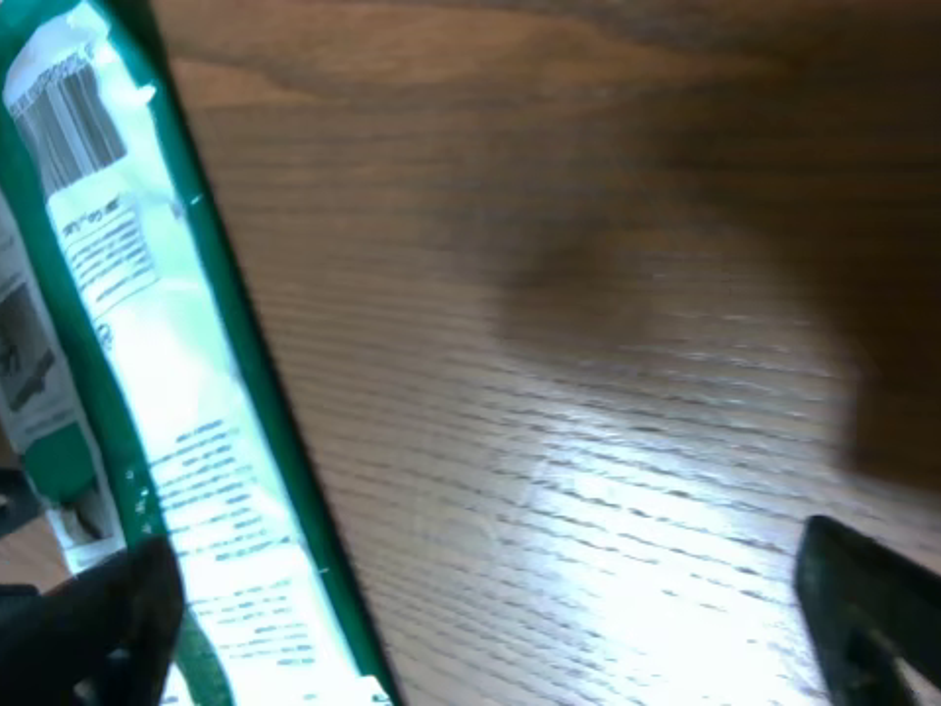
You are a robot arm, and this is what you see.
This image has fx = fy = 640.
**Question:** Horizontal alignment with the package requires moving which way, left or right?
**Answer:** left

**Question:** Along the tool's pointing axis, how far past the tip is the package (centimetres)?
**Answer:** 9.4

